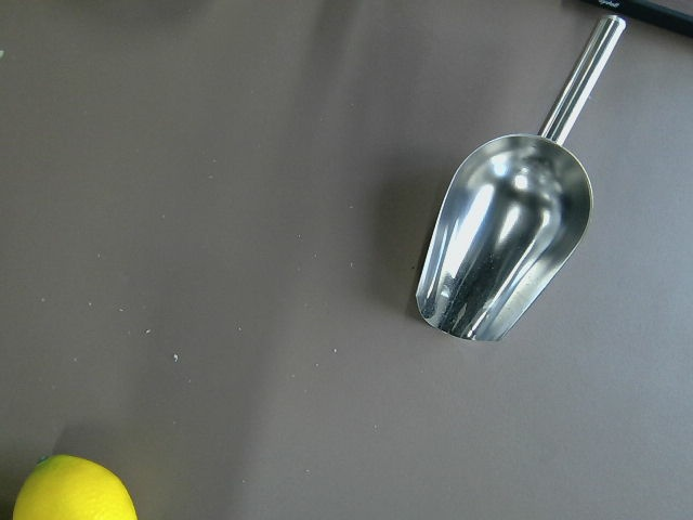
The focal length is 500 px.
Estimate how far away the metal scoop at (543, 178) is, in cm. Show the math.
Actual span ≈ 8.2 cm
Edges: (475, 150), (591, 198)
Span in the image = √((591 − 475)² + (198 − 150)²) = 126 px
Distance = focal length × actual span / span in the image = 500 × 8.2 / 126 = 32.5 cm
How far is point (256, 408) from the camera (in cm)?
35.7
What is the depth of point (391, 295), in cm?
36.7
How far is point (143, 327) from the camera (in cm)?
35.7
